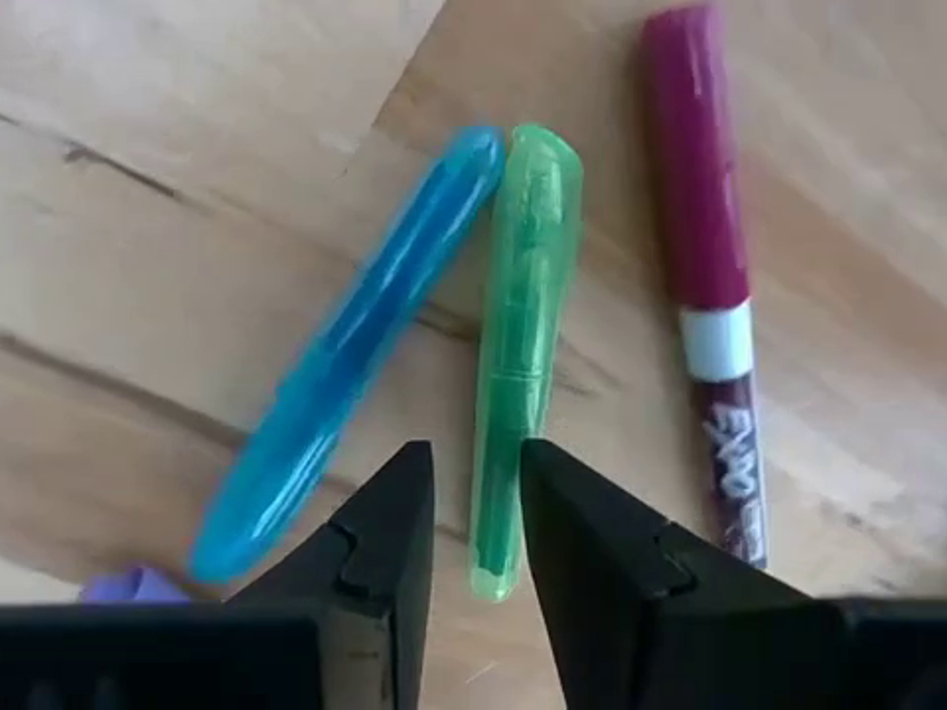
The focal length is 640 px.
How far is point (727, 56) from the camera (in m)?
0.102
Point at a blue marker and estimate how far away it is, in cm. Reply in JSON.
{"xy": [354, 355], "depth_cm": 10.7}
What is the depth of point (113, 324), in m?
0.105
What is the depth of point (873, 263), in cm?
12.0
